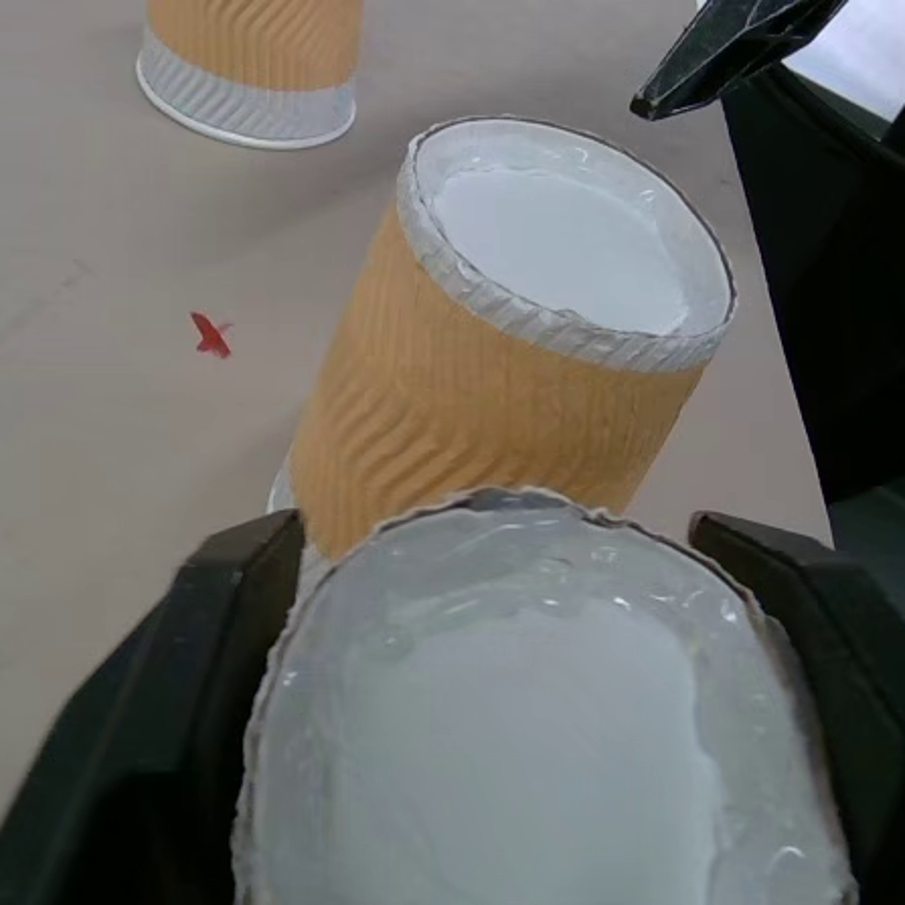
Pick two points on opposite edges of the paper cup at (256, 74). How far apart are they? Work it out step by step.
True size ≈ 6.7 cm
Edge pixels: (138, 74), (353, 74)
Apparent size = 353 - 138 = 215 px
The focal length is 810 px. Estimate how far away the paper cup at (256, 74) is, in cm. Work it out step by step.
Distance = focal length × true size / apparent size = 810 × 6.7 / 215 = 25.2 cm
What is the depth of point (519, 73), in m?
0.33
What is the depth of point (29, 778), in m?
0.06
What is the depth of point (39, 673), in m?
0.13
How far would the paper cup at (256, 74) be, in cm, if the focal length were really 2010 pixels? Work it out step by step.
Distance = focal length × true size / apparent size = 2010 × 6.7 / 215 = 62.6 cm
